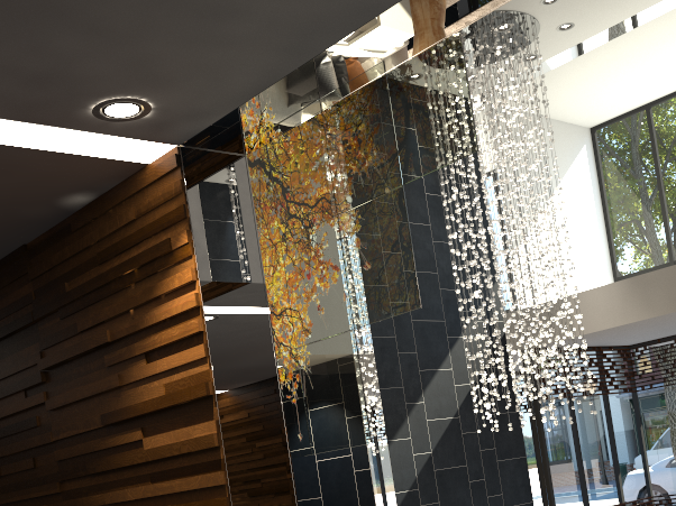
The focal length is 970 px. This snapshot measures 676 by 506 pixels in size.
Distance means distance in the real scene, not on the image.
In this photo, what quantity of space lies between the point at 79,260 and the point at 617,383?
409 inches

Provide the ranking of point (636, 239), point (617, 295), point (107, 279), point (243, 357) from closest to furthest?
1. point (243, 357)
2. point (107, 279)
3. point (617, 295)
4. point (636, 239)

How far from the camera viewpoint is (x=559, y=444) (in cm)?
1201

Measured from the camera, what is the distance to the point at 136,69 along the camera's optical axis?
3.07 meters

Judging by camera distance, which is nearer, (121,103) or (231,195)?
(121,103)

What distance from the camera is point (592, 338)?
1190cm

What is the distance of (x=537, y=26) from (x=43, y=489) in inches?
317

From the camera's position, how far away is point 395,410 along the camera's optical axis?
33.6 ft

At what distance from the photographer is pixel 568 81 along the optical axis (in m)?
12.5

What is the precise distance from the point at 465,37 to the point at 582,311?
3.32m

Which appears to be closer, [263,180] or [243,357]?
[243,357]

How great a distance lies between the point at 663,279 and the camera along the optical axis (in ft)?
35.2

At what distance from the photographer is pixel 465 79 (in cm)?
433

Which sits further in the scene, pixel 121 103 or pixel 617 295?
pixel 617 295

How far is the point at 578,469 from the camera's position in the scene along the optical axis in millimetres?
12124

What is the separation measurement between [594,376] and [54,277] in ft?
32.2

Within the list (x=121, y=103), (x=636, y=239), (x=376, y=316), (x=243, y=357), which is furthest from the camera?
(x=636, y=239)

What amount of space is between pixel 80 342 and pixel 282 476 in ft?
3.78

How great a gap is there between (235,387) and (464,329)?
6.89m

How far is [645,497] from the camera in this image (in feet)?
42.7

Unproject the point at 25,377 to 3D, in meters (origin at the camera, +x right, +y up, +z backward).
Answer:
(-1.49, -0.59, -4.63)

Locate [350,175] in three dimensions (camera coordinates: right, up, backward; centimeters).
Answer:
(6, 36, -483)

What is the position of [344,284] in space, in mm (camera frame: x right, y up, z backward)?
(31, -158, -4825)
